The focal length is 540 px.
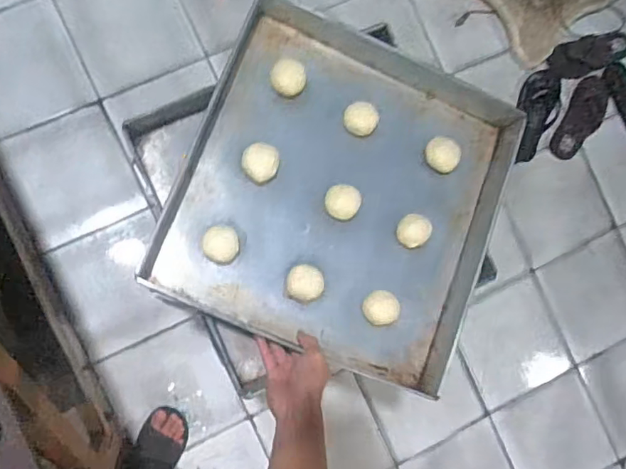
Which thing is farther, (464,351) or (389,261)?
(464,351)

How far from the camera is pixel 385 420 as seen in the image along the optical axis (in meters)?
1.416

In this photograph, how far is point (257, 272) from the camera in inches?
31.16

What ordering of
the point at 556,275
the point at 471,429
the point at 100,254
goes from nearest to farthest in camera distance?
the point at 100,254 → the point at 471,429 → the point at 556,275

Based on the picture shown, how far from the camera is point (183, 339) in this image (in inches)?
51.56

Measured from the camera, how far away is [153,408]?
4.186ft

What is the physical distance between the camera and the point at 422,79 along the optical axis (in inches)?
35.86

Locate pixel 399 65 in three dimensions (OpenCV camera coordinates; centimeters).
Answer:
(13.3, -26.7, 90.7)

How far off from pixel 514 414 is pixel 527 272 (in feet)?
1.294

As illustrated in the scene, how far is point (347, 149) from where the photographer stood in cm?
86.4

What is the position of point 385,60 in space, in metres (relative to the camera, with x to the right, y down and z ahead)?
(0.111, -0.274, 0.900)

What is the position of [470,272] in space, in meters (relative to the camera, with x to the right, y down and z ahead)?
(0.237, 0.061, 0.861)

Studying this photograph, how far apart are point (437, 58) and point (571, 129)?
0.450 metres

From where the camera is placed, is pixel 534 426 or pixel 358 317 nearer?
pixel 358 317

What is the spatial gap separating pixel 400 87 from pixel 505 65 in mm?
894

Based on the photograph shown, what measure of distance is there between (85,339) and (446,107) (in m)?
0.965

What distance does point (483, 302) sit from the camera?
157.8 centimetres

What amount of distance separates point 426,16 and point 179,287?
119.8 cm

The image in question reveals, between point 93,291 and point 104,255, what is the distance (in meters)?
0.094

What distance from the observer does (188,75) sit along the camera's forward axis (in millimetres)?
1384

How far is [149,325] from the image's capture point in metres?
1.276

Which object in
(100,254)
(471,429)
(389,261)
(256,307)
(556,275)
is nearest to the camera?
(256,307)

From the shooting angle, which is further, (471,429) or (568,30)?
(568,30)
